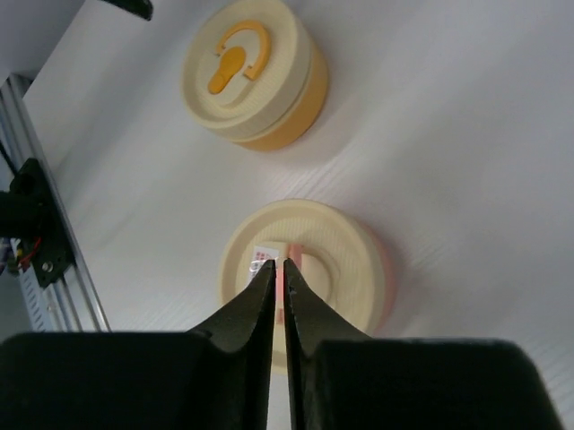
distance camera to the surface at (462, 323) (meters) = 0.235
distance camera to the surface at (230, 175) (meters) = 0.347
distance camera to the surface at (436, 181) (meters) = 0.255
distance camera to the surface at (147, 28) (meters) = 0.443
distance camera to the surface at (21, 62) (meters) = 0.608
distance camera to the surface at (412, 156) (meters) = 0.265
